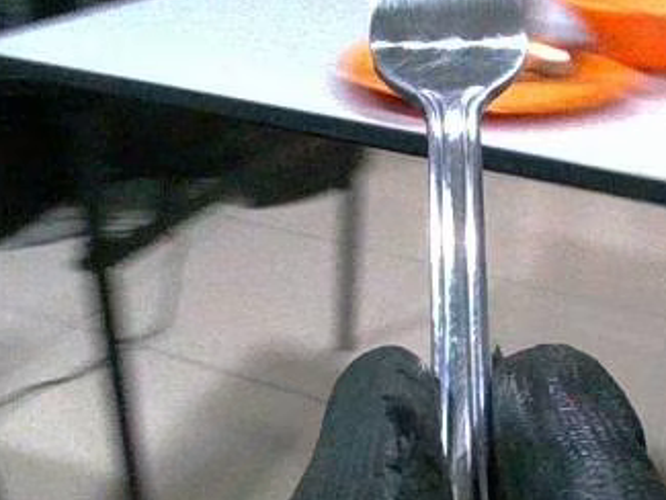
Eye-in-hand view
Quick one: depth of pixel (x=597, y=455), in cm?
about 6.7 centimeters

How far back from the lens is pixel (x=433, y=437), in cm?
about 7.7 centimeters

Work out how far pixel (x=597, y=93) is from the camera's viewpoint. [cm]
about 56.3 centimeters

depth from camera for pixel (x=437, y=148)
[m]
about 0.120 meters

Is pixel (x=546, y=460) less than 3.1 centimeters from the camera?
nope

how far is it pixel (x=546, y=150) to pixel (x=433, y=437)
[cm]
about 44.0 centimeters

